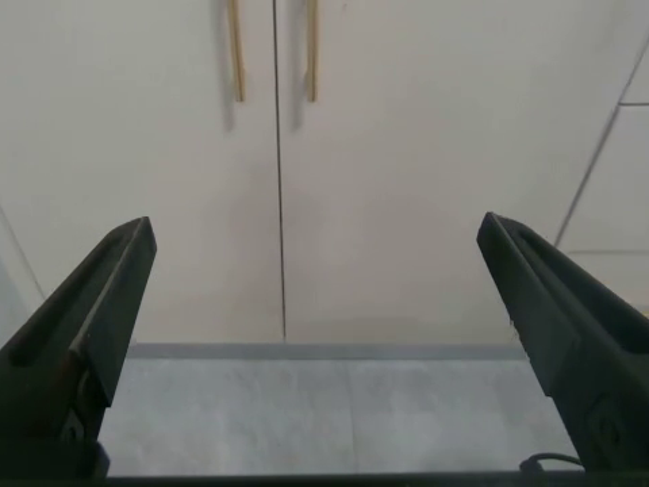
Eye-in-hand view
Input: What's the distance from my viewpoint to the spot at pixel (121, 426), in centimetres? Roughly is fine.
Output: Estimated at 75 cm.
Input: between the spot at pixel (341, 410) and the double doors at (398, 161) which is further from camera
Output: The spot at pixel (341, 410).
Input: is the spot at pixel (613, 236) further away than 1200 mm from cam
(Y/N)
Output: N
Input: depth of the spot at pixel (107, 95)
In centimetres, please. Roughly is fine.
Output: That's 49 cm.
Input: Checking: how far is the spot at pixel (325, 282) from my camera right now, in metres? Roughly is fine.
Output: Maybe 0.69 m.
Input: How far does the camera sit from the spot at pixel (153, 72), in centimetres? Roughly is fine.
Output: Roughly 48 cm.
